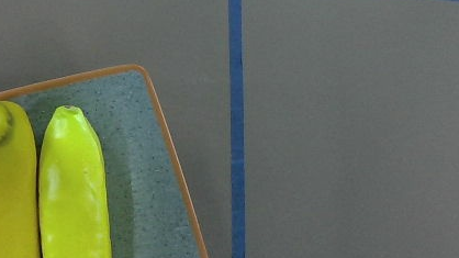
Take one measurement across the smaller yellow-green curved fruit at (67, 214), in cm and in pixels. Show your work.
Actual size ~ 3.4 cm
Edges: (39, 216), (107, 212)
Size in the image = sqrt((107 - 39)**2 + (216 - 212)**2) = 68 px
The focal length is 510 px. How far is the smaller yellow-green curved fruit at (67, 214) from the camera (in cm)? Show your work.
Depth = focal length * actual size / size in the image = 510 * 3.4 / 68 = 25.5 cm
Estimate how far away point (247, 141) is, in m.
0.36
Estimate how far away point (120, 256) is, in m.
0.28
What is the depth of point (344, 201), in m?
0.38
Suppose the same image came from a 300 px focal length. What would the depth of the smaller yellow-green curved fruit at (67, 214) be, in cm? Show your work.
Depth = focal length * actual size / size in the image = 300 * 3.4 / 68 = 15.0 cm
